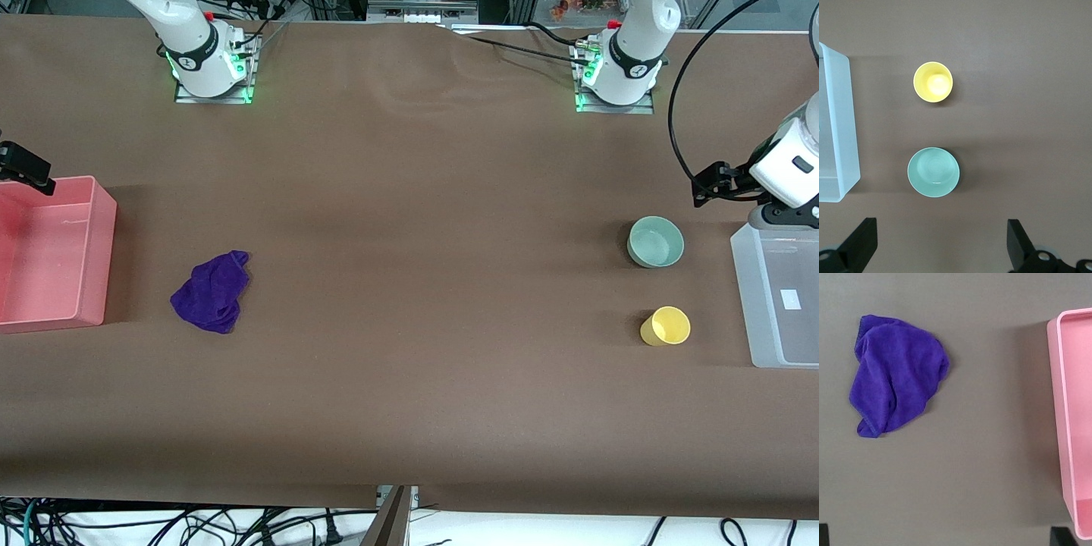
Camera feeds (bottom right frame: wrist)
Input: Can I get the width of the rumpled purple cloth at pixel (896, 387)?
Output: 12.5 cm
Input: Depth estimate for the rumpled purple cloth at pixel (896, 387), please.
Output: 56.1 cm
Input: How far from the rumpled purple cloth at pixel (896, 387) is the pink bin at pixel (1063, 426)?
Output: 25.2 cm
